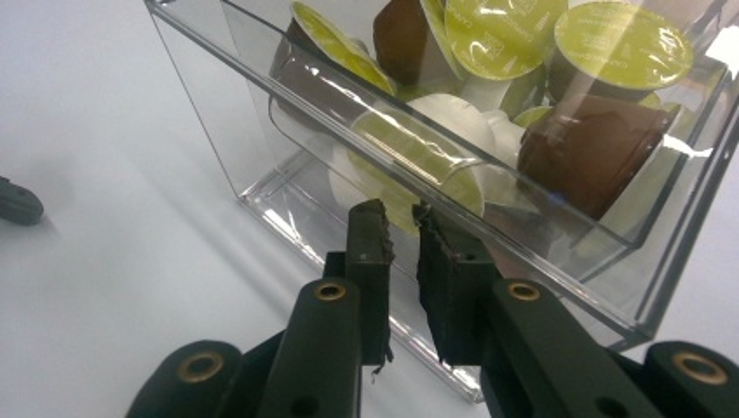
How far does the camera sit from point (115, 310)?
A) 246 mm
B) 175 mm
B
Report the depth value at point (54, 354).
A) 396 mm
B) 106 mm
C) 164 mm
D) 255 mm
C
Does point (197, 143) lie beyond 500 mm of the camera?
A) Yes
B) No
B
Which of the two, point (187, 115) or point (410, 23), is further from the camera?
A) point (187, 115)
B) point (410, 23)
A
